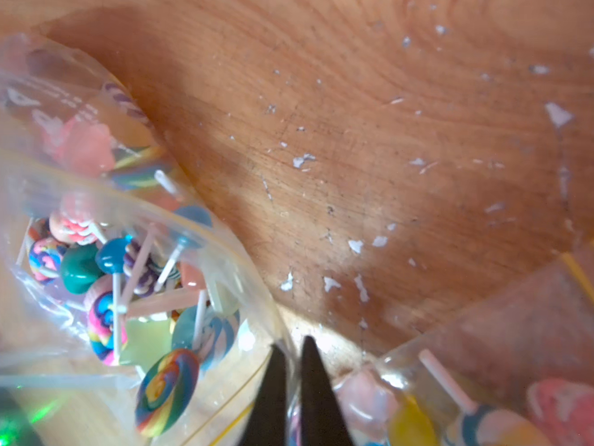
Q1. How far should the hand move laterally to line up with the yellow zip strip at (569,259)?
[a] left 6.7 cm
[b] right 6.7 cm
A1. b

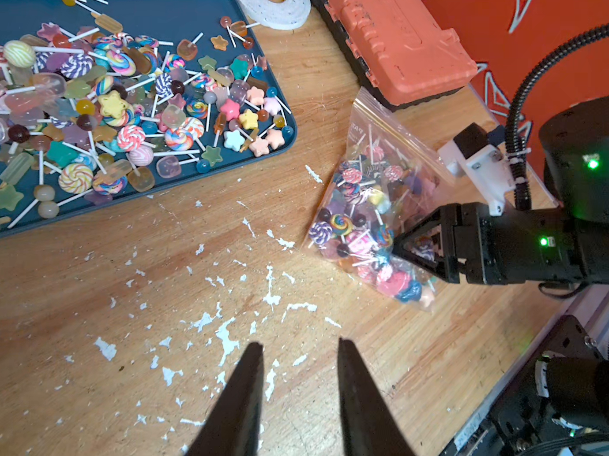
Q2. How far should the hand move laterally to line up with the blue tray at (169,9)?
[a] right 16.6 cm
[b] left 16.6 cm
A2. b

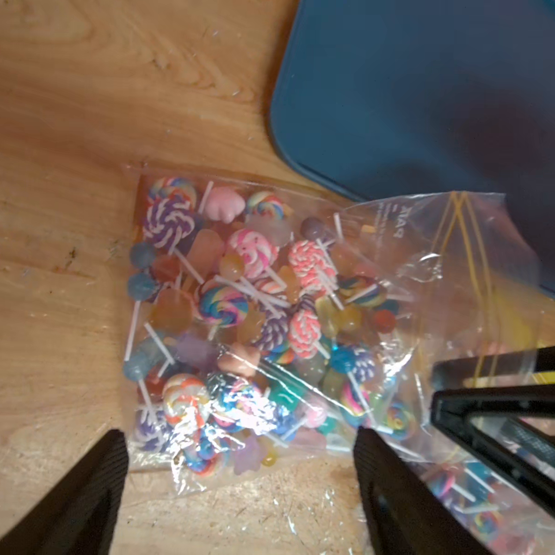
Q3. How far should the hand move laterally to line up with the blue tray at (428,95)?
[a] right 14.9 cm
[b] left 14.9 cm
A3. a

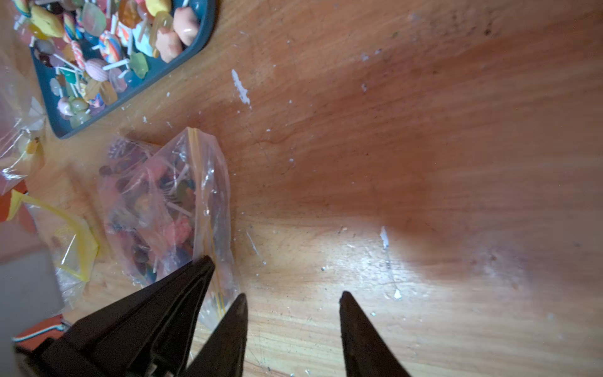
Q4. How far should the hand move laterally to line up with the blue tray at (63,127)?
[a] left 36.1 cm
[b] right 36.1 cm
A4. a

